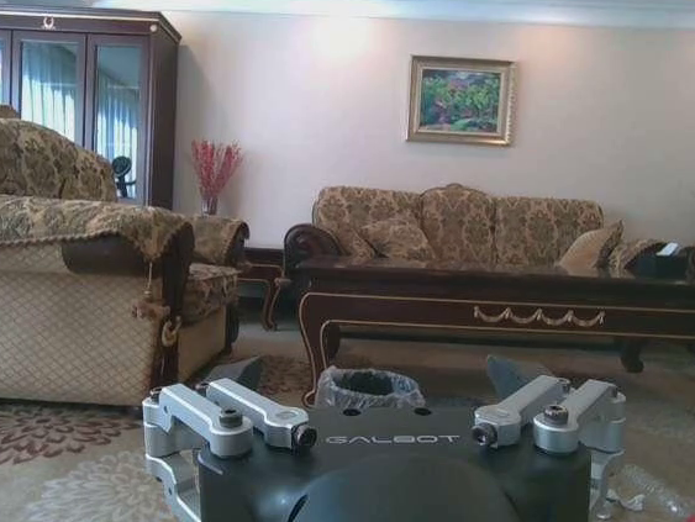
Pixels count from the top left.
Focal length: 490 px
Query: Which of the spot at (359, 288) and the spot at (416, 165) is the camera farther from?
Result: spot at (416, 165)
Query: What is the depth value of the spot at (624, 143), in feet? Just the number.
Result: 12.0
Query: The spot at (243, 145) is how far from the camera, in feet? Just the number.
Result: 12.2
